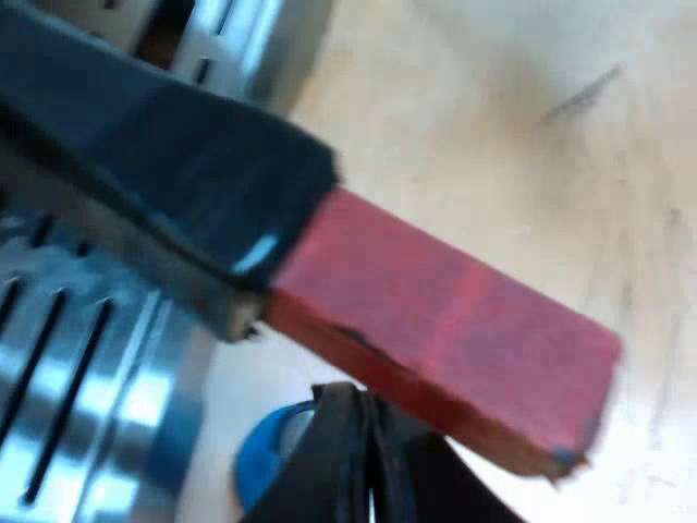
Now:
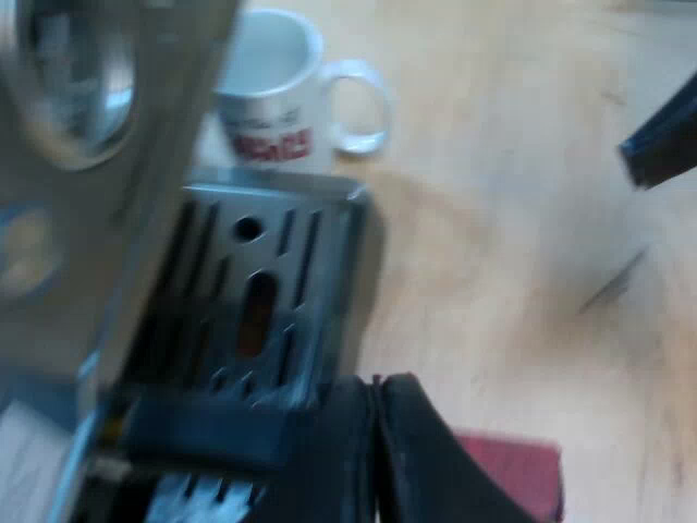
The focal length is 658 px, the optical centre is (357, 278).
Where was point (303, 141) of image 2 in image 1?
out of view
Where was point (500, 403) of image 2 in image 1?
[447, 204]
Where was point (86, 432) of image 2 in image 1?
out of view
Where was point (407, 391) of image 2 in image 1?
on the gripper
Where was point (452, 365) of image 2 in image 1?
[397, 158]
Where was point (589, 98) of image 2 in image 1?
out of view
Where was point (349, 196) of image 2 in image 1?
out of view
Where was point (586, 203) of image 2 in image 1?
[563, 9]
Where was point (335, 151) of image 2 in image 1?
out of view
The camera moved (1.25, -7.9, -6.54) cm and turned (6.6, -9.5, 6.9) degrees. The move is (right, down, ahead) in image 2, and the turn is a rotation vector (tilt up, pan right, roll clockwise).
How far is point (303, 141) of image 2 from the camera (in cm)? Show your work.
Match in image 1: out of view, so can't triangulate
Estimated depth ~ 43.4 cm
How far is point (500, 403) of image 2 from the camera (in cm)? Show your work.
Match in image 1: (447, 204)
Lens distortion: small
Without the rotation = (447, 204) rotated by (-6.6, 9.5, -6.9) degrees = (555, 262)
Shift in y = 262 - 403 = -141 px
Pixels from centre = 262 - 278 = -16 px
Depth = (focal length * move down - pixels from centre * move ahead) / shift = (658 * (-7.9) - (-16) * (-6.54)) / (-141) = (-5198.2 - 104.64) / (-141) = -5302.84 / (-141) = 37.6 cm
